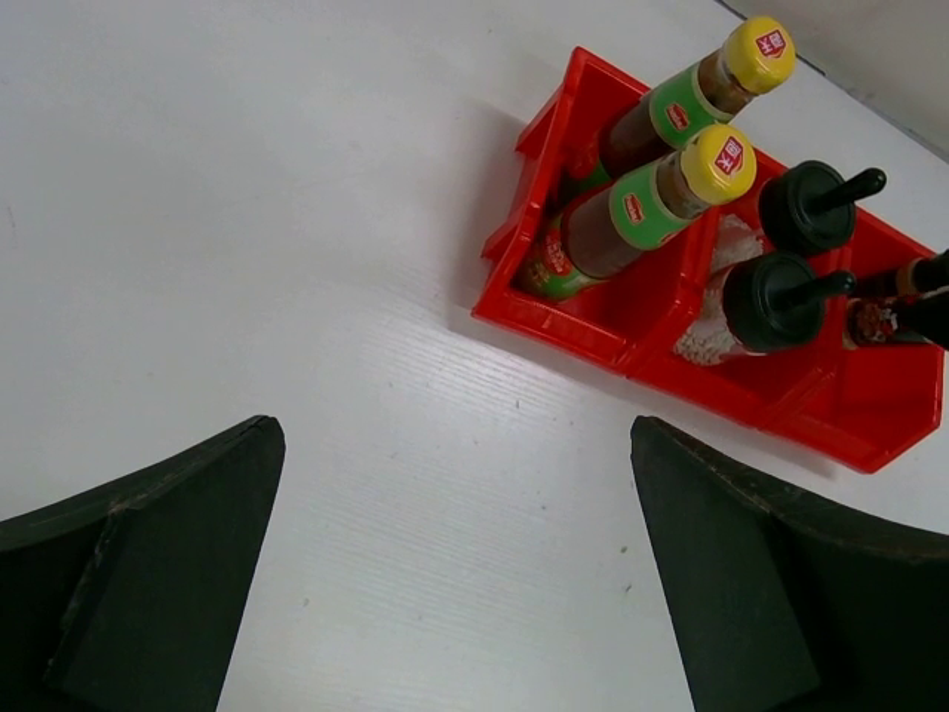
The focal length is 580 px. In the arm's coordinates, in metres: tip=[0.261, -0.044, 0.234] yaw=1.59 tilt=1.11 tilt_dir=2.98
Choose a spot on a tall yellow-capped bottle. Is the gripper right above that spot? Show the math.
Tall yellow-capped bottle: at (752, 63)
Spot straight below the gripper: (347, 456)
Offset right in the image ≈ 0.155 m
Offset up in the image ≈ 0.174 m
Image right, in the arm's axes = (cos(yaw), sin(yaw)) = (cos(1.59), sin(1.59)) = (-0.019, 1.000)
Image up, in the arm's axes = (-sin(yaw), cos(yaw)) = (-1.000, -0.019)
Move = offset right × image right + offset up × image up = 0.155 × (-0.019, 1.000) + 0.174 × (-1.000, -0.019) = (-0.177, 0.152) m
New position = tip + move = (0.261, -0.044) + (-0.177, 0.152) = (0.084, 0.108) m
Distance to move = √((-0.177)² + 0.152²) = 0.233 m
Lined up (within 0.02 m)? 0.233 ≥ 0.02, so no
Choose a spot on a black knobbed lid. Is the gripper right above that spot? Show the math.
Black knobbed lid: at (805, 206)
Spot straight below the gripper: (347, 456)
Offset right in the image ≈ 0.273 m
Offset up in the image ≈ 0.156 m
Image right, in the arm's axes = (cos(yaw), sin(yaw)) = (cos(1.59), sin(1.59)) = (-0.019, 1.000)
Image up, in the arm's axes = (-sin(yaw), cos(yaw)) = (-1.000, -0.019)
Move = offset right × image right + offset up × image up = 0.273 × (-0.019, 1.000) + 0.156 × (-1.000, -0.019) = (-0.161, 0.270) m
New position = tip + move = (0.261, -0.044) + (-0.161, 0.270) = (0.100, 0.226) m
Distance to move = √((-0.161)² + 0.270²) = 0.314 m
Lined up (within 0.02 m)? 0.314 ≥ 0.02, so no
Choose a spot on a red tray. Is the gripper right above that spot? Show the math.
Red tray: at (808, 393)
Spot straight below the gripper: (347, 456)
Offset right in the image ≈ 0.310 m
Offset up in the image ≈ 0.041 m
Image right, in the arm's axes = (cos(yaw), sin(yaw)) = (cos(1.59), sin(1.59)) = (-0.019, 1.000)
Image up, in the arm's axes = (-sin(yaw), cos(yaw)) = (-1.000, -0.019)
Move = offset right × image right + offset up × image up = 0.310 × (-0.019, 1.000) + 0.041 × (-1.000, -0.019) = (-0.047, 0.309) m
New position = tip + move = (0.261, -0.044) + (-0.047, 0.309) = (0.214, 0.265) m
Distance to move = √((-0.047)² + 0.309²) = 0.313 m
Lined up (within 0.02 m)? 0.313 ≥ 0.02, so no
